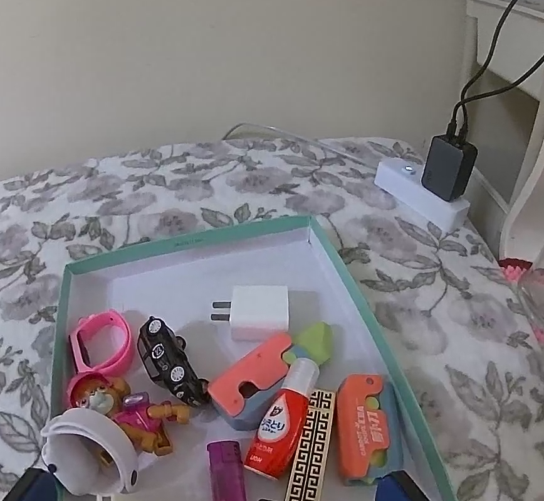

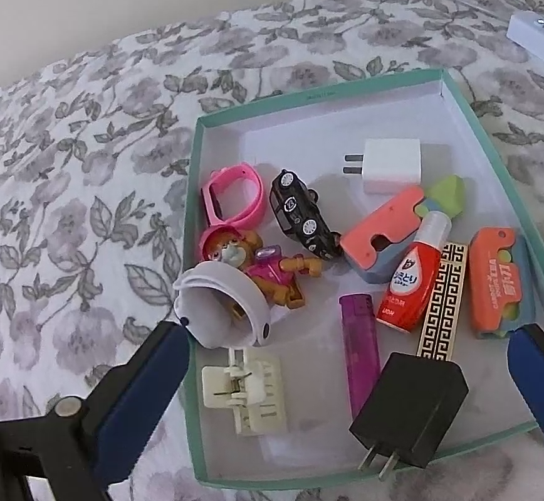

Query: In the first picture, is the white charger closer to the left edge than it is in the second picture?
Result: Yes
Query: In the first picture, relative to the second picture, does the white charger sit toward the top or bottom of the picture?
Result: Bottom
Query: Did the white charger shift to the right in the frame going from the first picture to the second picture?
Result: Yes
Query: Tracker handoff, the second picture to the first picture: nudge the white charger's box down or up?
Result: Down
